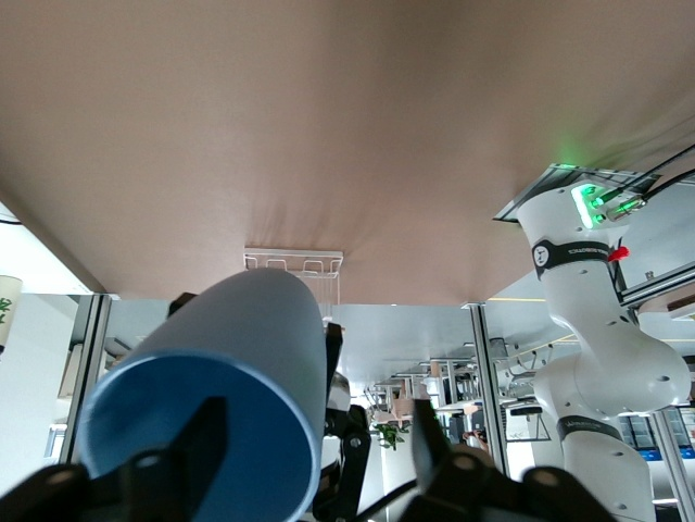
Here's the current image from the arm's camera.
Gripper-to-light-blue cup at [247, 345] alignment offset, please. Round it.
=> left 2 cm / up 3 cm
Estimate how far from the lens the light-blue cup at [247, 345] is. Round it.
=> 14 cm
